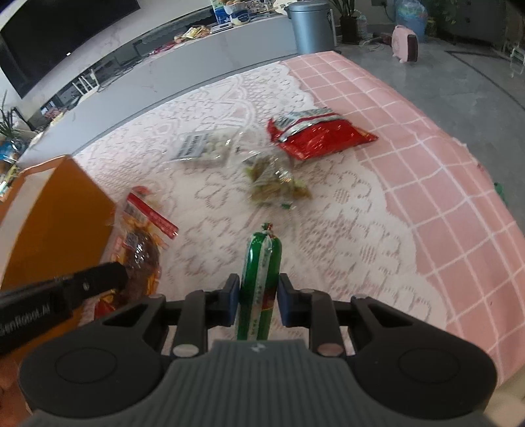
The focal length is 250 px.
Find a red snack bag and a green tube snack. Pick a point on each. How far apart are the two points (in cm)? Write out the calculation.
Red snack bag: pixel (318, 132), depth ≈ 23.3 cm
Green tube snack: pixel (263, 254), depth ≈ 12.5 cm
Gap across the image ≈ 12.1 cm
Depth gap = 23.3 - 12.5 = 10.8 cm
Distance = √(gap across the image² + depth gap²) = √(12.1² + 10.8²) = 16.2 cm
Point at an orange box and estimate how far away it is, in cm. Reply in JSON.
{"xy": [55, 214], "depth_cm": 19.4}
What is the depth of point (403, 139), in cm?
24.7
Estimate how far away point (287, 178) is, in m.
0.208
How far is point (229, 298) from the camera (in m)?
0.101
